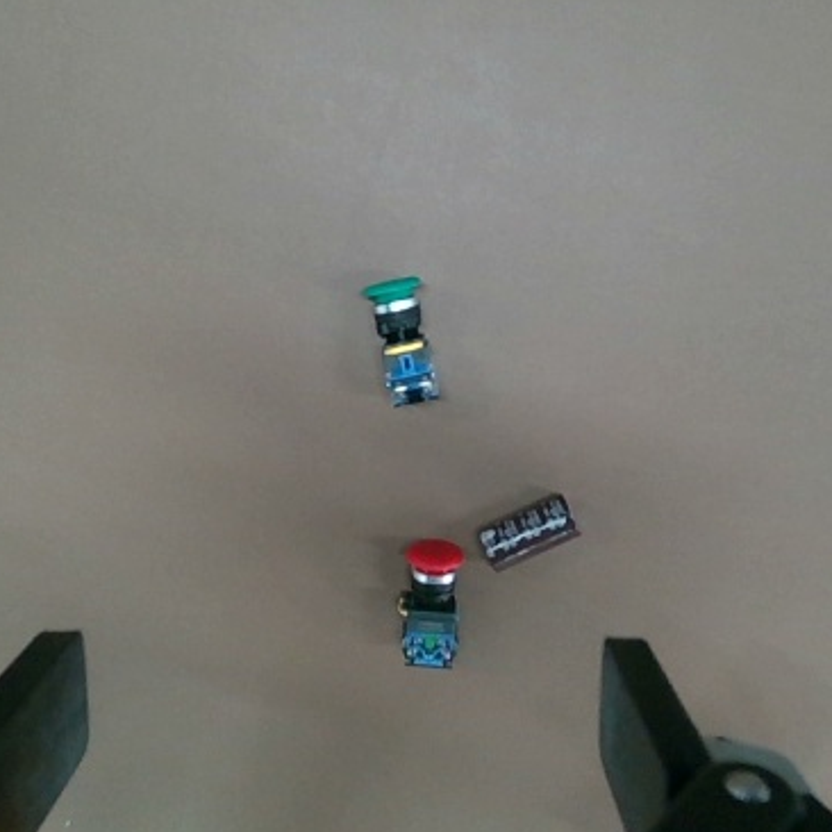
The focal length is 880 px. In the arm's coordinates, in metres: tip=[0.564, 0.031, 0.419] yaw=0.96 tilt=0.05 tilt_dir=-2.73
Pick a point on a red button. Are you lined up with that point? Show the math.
Red button: pixel (433, 558)
Where the gripper would land: (414, 379)
Offset right in the image ≈ 0.010 m
Offset up in the image ≈ -0.117 m
Image right, in the arm's axes = (cos(yaw), sin(yaw)) = (cos(0.96), sin(0.96)) = (0.574, 0.819)
Image up, in the arm's axes = (-sin(yaw), cos(yaw)) = (-0.819, 0.574)
Move = offset right * image right + offset up * image up = 0.010 * (0.574, 0.819) + (-0.117) * (-0.819, 0.574) = (0.102, -0.059) m
Goal = tip + move = (0.564, 0.031) + (0.102, -0.059) = (0.666, -0.028) m
Distance to move = sqrt(0.102^2 + (-0.059)^2) = 0.118 m
Lined up (within 0.02 m)? 0.118 >= 0.02, so no
